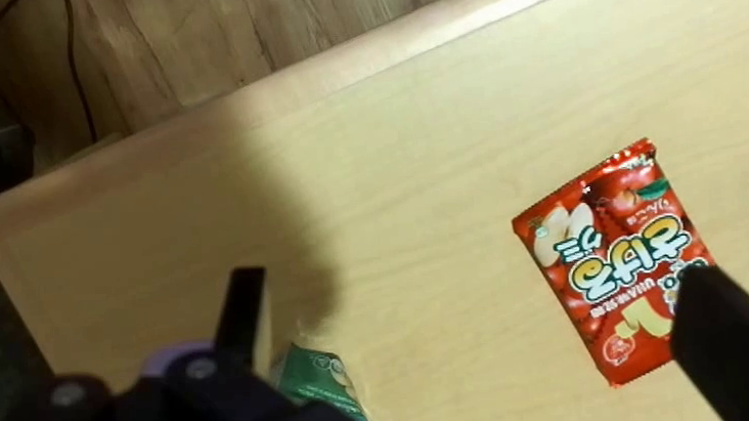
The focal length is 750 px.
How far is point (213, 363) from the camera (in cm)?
11.7
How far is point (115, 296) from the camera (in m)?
0.51
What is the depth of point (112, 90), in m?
1.21
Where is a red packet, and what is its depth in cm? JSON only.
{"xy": [607, 234], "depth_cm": 48.3}
